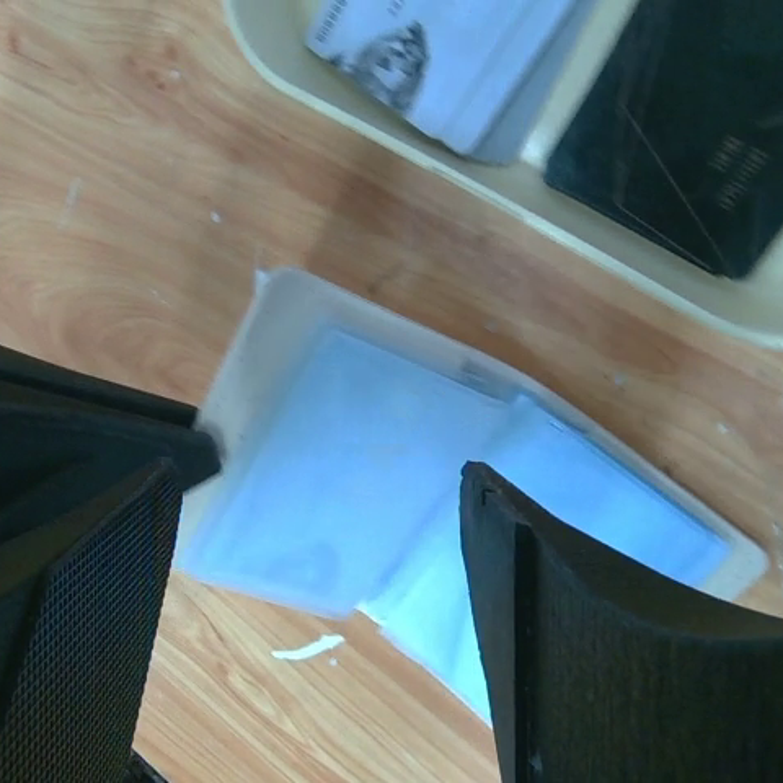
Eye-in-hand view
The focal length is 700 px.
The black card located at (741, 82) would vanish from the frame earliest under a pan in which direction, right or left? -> left
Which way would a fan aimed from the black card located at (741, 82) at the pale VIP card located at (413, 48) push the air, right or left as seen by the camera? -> left
